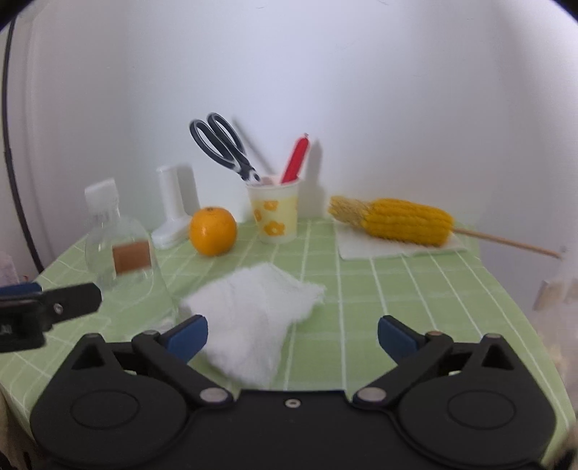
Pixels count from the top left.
> Would you say the spot at pixel (418, 246) or the spot at pixel (174, 250) is farther from the camera?
The spot at pixel (174, 250)
> What's the camera's distance to the flowered paper cup?
12.5 inches
> camera to the spot at pixel (289, 380) distance pls
6.3 inches
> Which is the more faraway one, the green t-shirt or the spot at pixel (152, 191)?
Not in this picture
